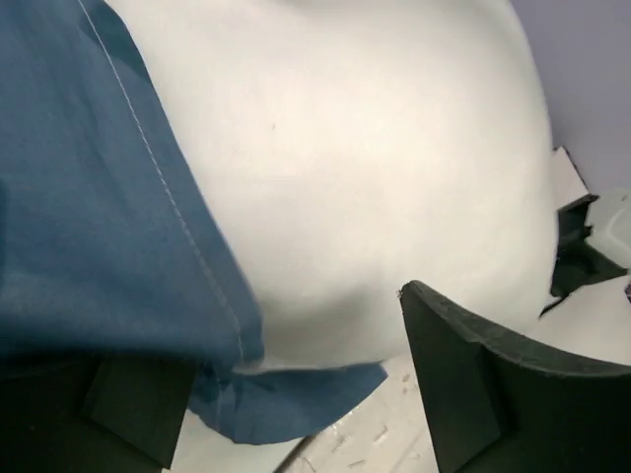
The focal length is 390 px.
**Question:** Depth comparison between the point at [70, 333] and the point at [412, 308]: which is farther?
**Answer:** the point at [412, 308]

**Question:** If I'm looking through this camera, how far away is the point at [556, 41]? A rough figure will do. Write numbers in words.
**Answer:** fifty-eight centimetres

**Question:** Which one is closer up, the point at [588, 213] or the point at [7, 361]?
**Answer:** the point at [7, 361]

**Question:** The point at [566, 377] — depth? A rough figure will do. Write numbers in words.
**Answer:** five centimetres

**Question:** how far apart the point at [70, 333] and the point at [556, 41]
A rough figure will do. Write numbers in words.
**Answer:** seventy-two centimetres

